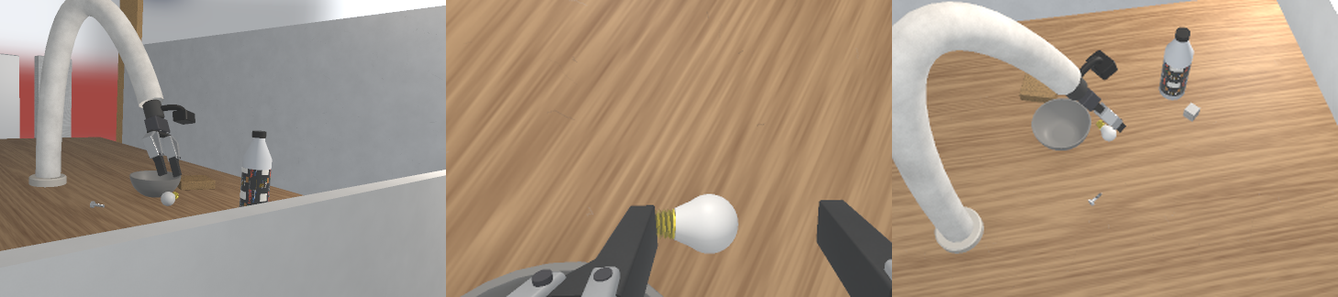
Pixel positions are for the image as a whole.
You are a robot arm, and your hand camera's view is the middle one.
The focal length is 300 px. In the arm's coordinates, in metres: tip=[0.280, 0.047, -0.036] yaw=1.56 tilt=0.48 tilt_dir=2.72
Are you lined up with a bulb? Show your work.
Bulb: at (700, 223)
Going straight down, the gripper lands at: (715, 217)
Gap right in the picture ≈ -0.007 m
Gap up in the picture ≈ -0.003 m
Picture right, in the arm's axes = (cos(yaw), sin(yaw)) = (cos(1.56), sin(1.56)) = (0.011, 1.000)
Picture up, in the arm's axes = (-sin(yaw), cos(yaw)) = (-1.000, 0.011)
Move = gap right · picture right + gap up · picture up = -0.007 · (0.011, 1.000) + (-0.003) · (-1.000, 0.011) = (0.003, -0.007) m
New position = tip + move = (0.280, 0.047) + (0.003, -0.007) = (0.283, 0.040) m
Length of the move = √(0.003² + (-0.007)²) = 0.008 m
Lined up (within 0.02 m)? 0.008 < 0.02, so yes
